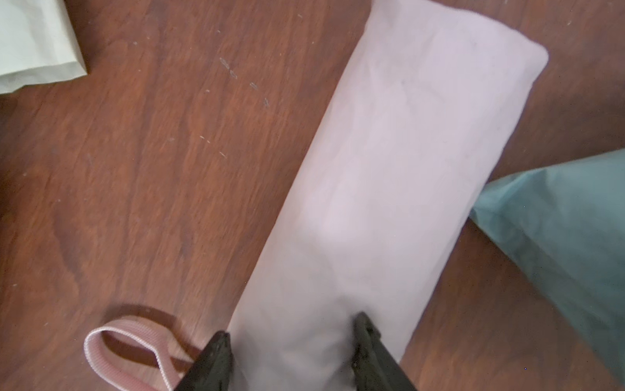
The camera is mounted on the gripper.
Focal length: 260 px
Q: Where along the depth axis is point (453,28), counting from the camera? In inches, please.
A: About 4.0 in
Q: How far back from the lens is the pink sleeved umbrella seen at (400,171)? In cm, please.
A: About 9.7 cm
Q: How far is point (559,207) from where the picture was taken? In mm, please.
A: About 98 mm
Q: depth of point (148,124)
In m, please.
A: About 0.121 m
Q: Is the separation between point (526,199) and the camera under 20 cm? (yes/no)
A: Yes
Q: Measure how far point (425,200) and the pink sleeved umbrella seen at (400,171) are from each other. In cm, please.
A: About 1.4 cm
